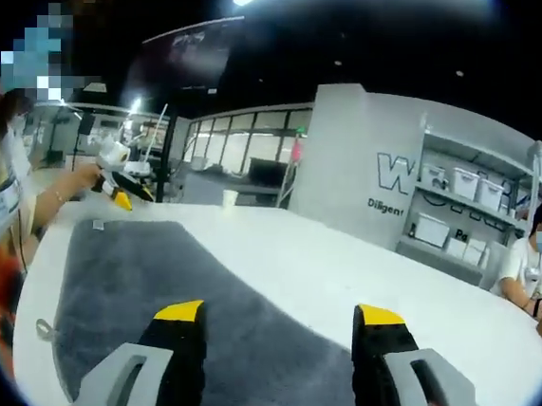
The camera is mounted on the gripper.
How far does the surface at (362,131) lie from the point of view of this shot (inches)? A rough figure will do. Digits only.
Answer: 98
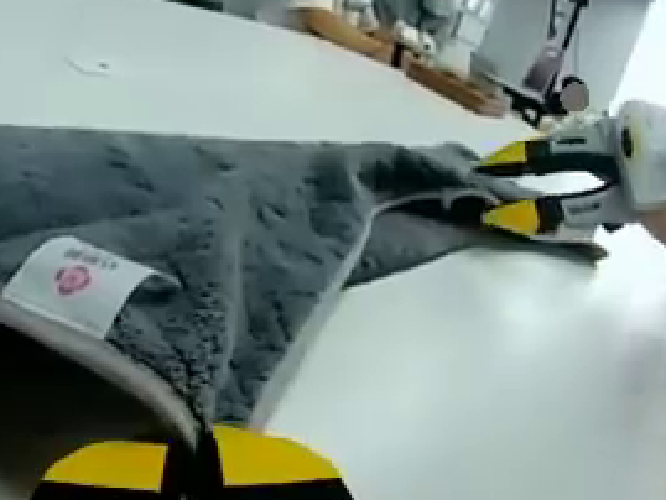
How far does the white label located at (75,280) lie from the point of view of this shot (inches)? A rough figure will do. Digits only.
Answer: 5
